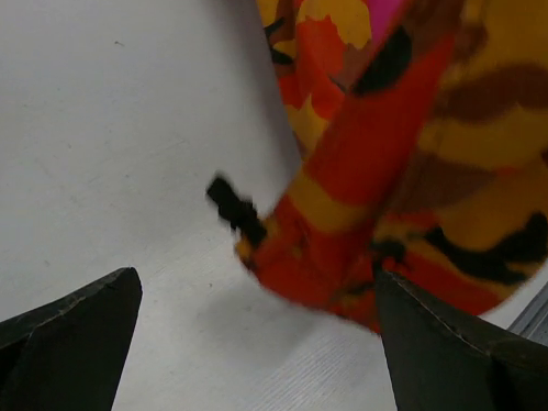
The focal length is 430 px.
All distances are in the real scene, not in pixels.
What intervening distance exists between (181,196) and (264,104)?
0.524ft

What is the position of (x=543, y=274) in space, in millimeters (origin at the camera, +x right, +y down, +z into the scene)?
(356, 91, 563)

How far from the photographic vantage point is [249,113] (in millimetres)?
516

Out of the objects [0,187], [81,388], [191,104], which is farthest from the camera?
[191,104]

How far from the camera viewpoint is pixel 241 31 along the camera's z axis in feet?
1.848

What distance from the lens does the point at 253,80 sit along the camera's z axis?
53.8cm

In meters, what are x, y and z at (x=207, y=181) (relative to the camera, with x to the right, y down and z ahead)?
(-0.072, -0.025, 0.465)

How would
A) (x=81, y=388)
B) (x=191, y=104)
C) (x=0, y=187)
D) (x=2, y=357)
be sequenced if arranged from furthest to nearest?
(x=191, y=104)
(x=0, y=187)
(x=81, y=388)
(x=2, y=357)

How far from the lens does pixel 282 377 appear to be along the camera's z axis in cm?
40.8

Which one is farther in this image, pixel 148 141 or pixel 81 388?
pixel 148 141

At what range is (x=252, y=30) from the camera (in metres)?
0.569

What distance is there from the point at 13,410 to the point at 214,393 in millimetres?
335

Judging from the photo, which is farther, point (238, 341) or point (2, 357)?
point (238, 341)

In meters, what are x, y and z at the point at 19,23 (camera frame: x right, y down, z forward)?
(-0.275, -0.196, 0.470)

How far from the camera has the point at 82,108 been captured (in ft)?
1.490

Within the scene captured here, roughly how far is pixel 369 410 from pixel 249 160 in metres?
0.293

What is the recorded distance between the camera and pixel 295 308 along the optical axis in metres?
0.440

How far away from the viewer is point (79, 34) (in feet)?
1.601

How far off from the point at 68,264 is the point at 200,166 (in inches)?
6.52

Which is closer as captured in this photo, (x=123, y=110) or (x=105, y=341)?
(x=105, y=341)

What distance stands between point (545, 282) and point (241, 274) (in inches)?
16.14

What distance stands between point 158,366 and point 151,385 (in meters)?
0.017

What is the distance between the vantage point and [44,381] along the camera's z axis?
8.8cm
